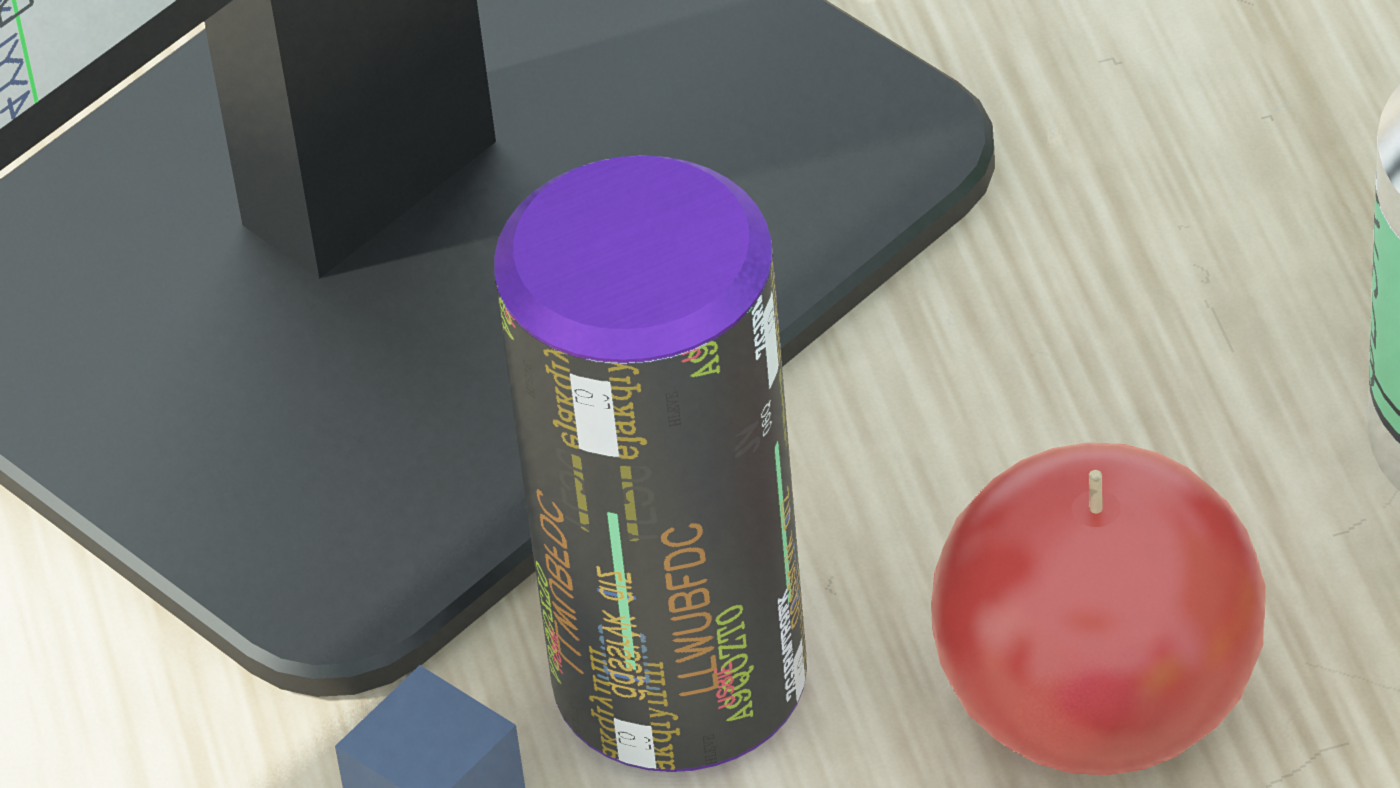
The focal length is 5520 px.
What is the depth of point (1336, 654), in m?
1.140
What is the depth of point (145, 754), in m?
1.144
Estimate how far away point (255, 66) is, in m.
1.176
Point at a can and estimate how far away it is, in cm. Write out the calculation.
Position in the image: (655, 459)
Opposite edges: (522, 475), (788, 452)
Size in pixels = √((788 − 522)² + (475 − 452)²) = 267 px
Real size ≈ 5.2 cm
Depth = focal length × real size ÷ size in pixels = 5520 × 5.2 ÷ 267 = 107.5 cm
